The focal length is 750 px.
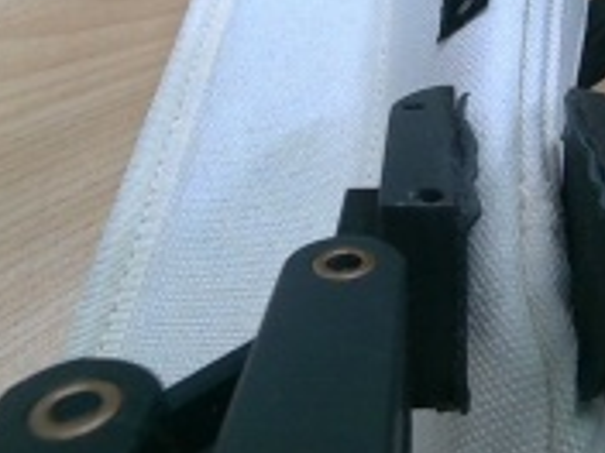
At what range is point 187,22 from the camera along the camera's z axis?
0.221m

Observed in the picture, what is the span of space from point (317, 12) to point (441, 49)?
0.232 feet

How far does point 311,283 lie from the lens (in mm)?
75

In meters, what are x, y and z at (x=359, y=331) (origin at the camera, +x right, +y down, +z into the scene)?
(0.005, 0.009, 0.067)

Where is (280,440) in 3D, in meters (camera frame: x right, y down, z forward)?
(-0.001, 0.015, 0.057)

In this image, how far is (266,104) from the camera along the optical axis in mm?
203

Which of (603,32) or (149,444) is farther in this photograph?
(603,32)

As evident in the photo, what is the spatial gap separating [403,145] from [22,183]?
0.128m

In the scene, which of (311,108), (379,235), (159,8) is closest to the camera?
(379,235)

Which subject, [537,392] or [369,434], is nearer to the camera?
[369,434]

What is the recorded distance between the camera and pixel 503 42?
129 millimetres

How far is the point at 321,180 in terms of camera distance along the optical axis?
0.618 feet

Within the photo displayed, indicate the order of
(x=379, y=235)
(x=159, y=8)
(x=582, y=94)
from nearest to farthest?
1. (x=379, y=235)
2. (x=582, y=94)
3. (x=159, y=8)

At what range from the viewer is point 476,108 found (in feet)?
0.407

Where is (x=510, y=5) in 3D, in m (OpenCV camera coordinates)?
(0.039, -0.042, 0.136)

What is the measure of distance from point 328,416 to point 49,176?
0.156 metres

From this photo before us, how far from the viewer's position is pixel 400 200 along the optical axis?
0.083m

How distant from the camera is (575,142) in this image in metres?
0.097

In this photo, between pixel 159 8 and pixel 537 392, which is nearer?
pixel 537 392

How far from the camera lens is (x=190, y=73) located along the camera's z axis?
0.211m

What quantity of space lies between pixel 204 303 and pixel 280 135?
48mm

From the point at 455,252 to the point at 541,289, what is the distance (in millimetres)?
21
